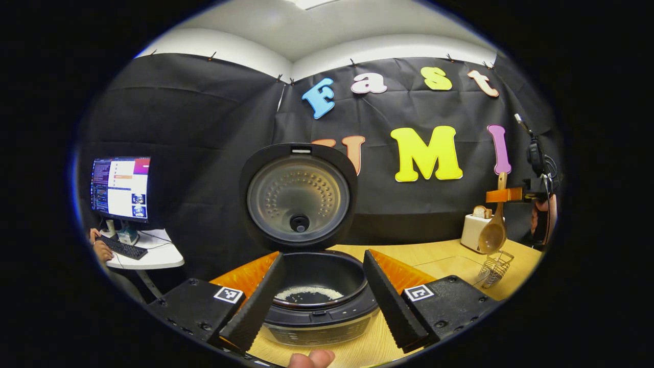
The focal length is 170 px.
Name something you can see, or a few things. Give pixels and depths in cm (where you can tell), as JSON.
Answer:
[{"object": "wooden spoon", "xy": [494, 232]}, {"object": "white toaster", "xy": [472, 230]}, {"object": "wire chopstick holder", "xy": [494, 266]}, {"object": "rice cooker", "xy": [317, 301]}, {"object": "wooden worktop", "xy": [444, 257], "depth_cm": 43.3}, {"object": "lit monitor", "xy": [120, 188]}]

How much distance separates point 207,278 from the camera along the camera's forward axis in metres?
0.613

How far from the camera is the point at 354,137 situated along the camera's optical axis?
808mm

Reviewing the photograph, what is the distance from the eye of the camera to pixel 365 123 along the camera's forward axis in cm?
78.0

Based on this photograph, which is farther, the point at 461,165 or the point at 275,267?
the point at 461,165

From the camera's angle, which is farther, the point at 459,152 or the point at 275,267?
the point at 459,152

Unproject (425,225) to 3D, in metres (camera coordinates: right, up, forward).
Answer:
(0.461, -0.210, 0.628)

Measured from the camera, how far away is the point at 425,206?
62.0cm

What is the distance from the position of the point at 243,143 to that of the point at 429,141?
1.001 m

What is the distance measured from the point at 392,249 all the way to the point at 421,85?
38.08 inches

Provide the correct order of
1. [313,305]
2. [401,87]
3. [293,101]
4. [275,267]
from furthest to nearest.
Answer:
[293,101] → [401,87] → [313,305] → [275,267]

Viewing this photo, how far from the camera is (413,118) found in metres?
0.638

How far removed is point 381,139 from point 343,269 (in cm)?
67.9

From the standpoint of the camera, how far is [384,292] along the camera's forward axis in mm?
77

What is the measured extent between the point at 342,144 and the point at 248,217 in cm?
68.8

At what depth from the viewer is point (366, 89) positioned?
76.4 centimetres

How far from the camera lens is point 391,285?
0.251ft

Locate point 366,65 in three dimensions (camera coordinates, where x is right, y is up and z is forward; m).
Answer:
(0.266, 0.900, 0.758)
